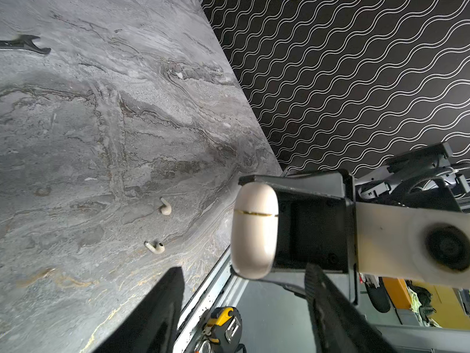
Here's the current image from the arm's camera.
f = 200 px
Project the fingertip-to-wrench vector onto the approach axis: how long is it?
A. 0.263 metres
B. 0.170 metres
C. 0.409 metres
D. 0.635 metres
A. 0.263 metres
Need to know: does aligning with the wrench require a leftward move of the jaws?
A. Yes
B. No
A. Yes
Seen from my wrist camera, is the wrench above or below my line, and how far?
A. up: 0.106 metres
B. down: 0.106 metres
A. up: 0.106 metres
